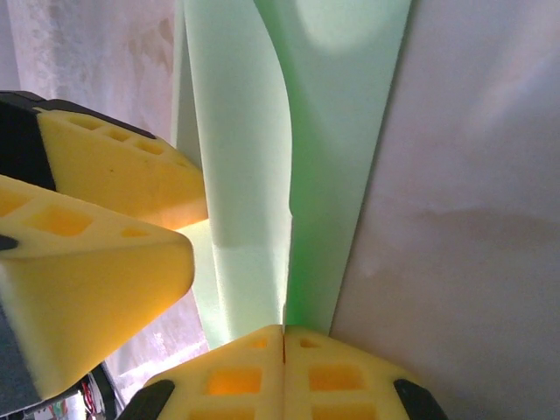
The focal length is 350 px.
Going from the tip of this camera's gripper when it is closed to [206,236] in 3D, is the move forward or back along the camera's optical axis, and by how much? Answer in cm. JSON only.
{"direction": "forward", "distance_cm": 3.8}

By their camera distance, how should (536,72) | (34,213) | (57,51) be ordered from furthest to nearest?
1. (57,51)
2. (34,213)
3. (536,72)

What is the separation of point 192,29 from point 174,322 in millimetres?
135

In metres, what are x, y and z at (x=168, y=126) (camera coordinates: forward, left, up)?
(0.144, 0.047, 0.037)

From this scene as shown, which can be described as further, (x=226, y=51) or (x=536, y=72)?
(x=226, y=51)

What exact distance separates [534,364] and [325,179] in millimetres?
52

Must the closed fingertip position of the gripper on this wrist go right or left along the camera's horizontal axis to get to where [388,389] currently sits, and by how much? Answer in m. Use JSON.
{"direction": "right", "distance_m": 0.019}

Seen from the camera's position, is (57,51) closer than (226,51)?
No

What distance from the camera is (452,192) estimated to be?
0.200 ft

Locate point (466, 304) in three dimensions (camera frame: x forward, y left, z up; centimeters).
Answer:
(6.2, -3.4, -1.7)

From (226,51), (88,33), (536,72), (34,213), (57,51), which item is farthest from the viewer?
(57,51)

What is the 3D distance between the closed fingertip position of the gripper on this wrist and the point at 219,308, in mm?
46

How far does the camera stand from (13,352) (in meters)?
0.06

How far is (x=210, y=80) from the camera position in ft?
0.34

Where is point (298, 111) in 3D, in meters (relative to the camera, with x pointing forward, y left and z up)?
(0.084, -0.005, 0.025)

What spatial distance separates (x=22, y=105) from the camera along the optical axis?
0.366 feet

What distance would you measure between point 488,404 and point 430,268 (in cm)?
2.6

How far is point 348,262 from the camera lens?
0.269 feet

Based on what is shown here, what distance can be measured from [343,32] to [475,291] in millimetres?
58

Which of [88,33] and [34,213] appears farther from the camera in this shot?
[88,33]

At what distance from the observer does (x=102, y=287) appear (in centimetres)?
6.9

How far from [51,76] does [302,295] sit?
34.5 centimetres

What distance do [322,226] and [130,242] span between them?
0.144 feet

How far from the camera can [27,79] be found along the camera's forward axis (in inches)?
16.75

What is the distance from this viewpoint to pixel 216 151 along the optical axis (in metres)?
0.11

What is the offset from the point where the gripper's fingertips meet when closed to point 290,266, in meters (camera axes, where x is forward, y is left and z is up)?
(0.001, -0.002, 0.021)

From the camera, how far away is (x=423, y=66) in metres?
0.06
